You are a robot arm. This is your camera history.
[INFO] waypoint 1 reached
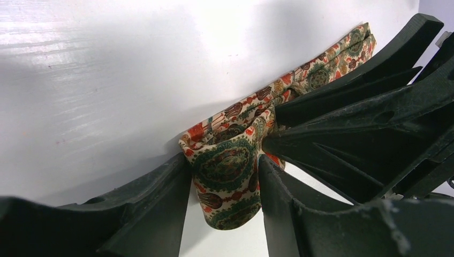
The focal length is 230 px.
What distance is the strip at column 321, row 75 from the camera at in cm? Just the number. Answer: 23.7
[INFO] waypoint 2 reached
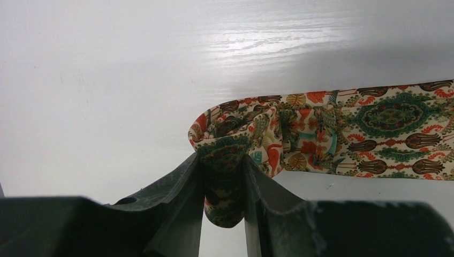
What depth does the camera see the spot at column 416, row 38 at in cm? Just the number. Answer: 14.7
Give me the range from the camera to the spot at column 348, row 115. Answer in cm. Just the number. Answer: 16.5
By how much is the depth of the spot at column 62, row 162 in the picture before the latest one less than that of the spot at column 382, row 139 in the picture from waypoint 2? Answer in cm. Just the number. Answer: 5.7
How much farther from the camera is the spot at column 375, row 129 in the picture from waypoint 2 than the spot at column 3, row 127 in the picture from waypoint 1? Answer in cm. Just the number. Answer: 7.2
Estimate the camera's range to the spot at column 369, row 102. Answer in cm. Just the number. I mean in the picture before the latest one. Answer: 13.2
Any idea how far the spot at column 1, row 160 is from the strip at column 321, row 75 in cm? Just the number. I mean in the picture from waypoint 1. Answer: 24.4
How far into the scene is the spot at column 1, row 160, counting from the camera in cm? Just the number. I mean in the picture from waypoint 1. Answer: 9.0
